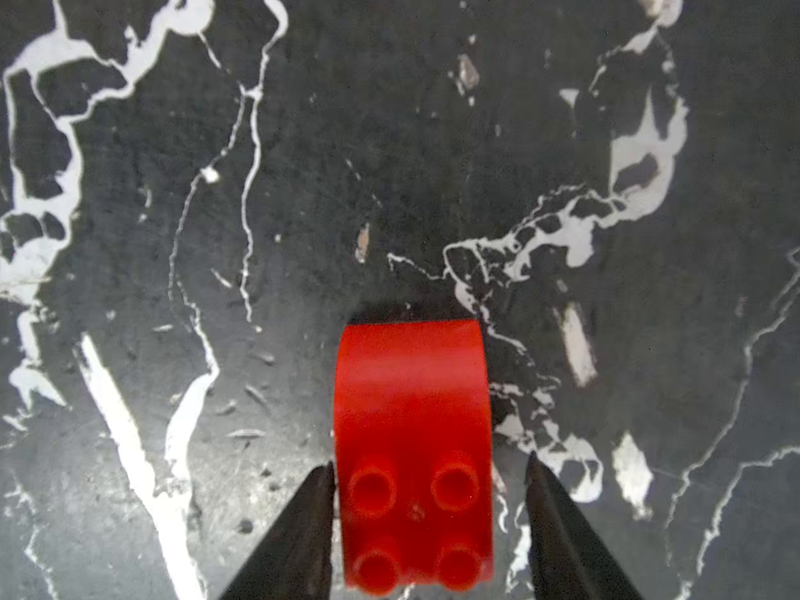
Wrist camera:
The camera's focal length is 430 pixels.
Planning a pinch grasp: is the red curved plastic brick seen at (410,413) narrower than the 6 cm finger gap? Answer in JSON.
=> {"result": true}
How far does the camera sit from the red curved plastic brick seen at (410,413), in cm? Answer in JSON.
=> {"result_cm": 8.6}
